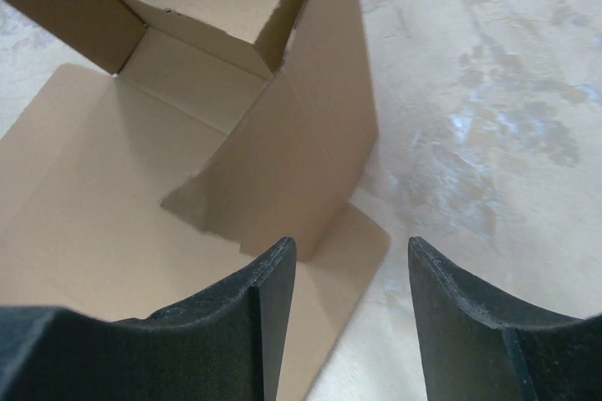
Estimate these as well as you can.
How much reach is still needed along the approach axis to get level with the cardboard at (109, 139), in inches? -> About 6.9 in
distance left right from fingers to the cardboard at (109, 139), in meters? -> Left 0.225 m
